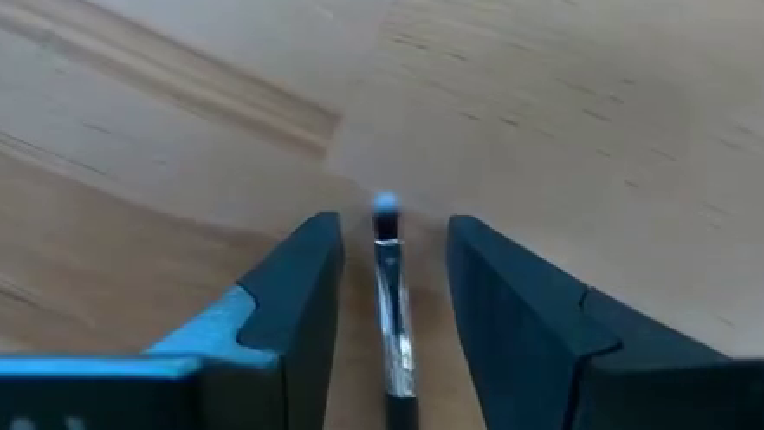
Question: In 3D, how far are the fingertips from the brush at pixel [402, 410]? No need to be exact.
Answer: I'd put it at 0.03 meters.

